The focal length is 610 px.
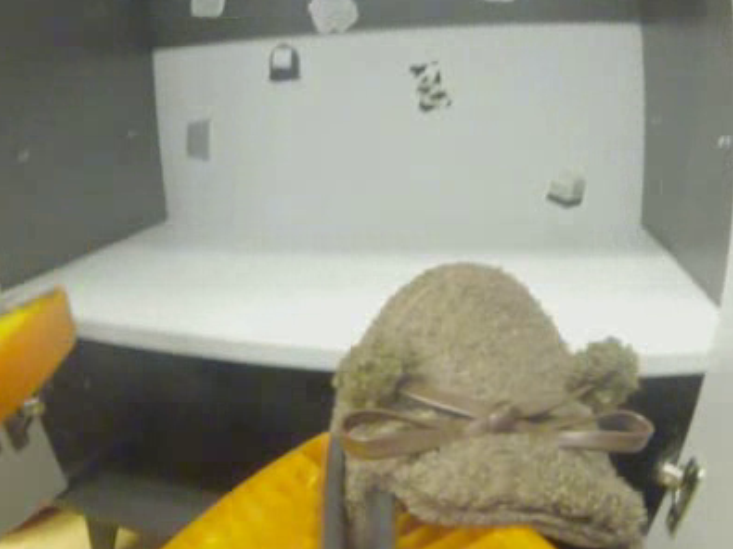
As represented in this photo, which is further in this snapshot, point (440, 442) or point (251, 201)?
point (251, 201)

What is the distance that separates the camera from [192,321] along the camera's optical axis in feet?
1.20

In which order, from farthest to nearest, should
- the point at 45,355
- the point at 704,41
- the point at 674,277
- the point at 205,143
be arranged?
the point at 205,143
the point at 674,277
the point at 704,41
the point at 45,355

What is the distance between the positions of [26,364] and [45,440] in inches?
11.30

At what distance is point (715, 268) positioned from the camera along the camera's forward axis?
0.33 meters

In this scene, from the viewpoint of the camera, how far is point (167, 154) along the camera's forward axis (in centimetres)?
61.9

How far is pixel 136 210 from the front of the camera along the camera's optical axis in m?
0.59

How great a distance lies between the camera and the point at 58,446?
435 mm

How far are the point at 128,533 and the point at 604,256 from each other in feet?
1.77

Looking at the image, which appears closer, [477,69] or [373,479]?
[373,479]

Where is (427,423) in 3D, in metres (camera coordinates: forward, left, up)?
(0.129, -0.014, -0.038)

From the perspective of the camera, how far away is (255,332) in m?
0.35

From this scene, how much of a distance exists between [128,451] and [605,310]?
0.42 m

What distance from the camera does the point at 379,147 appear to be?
56.6 cm

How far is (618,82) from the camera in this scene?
1.599 feet

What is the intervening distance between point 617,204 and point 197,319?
399 mm

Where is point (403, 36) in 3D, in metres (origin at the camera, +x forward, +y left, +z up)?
(0.517, -0.036, 0.253)

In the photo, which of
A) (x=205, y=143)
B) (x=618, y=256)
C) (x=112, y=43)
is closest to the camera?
(x=618, y=256)

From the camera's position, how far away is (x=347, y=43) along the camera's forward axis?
53.0 cm

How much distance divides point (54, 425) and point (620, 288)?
1.479 feet

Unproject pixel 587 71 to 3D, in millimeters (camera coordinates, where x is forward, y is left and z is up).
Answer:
(491, -206, 206)

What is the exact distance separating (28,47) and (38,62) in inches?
0.71
